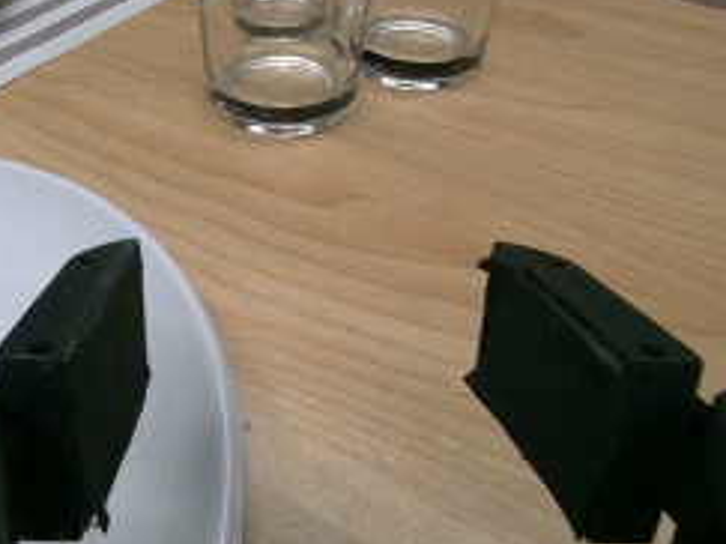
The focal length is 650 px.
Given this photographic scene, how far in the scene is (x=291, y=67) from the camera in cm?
21.0

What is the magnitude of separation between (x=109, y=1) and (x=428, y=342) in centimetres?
24.3

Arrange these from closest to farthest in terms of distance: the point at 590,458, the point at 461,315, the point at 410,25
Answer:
the point at 590,458 → the point at 461,315 → the point at 410,25

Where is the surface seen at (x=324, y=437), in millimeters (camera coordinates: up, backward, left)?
(-37, -146, 9)

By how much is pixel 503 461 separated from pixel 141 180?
13.7 centimetres

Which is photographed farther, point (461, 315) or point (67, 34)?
point (67, 34)

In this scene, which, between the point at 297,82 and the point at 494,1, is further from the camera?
the point at 494,1

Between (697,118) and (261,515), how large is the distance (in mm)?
222

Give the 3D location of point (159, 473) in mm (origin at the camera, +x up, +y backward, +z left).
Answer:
(-40, -123, 40)

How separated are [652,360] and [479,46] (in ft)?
0.694

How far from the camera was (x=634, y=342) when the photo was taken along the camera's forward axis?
0.077m

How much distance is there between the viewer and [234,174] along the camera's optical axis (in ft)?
0.696

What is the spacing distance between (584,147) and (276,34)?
0.115 metres

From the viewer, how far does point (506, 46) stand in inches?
11.62

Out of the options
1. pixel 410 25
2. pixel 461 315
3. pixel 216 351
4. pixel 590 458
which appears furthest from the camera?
pixel 410 25

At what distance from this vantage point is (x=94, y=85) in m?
0.244

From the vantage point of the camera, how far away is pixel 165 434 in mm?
127

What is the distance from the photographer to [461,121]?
0.810 ft

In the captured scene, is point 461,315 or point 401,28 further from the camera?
point 401,28

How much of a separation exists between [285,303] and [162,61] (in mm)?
146

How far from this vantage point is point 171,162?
0.213 meters

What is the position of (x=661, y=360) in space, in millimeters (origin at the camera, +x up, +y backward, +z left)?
(-9, -74, -31)

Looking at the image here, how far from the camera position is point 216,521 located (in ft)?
0.350
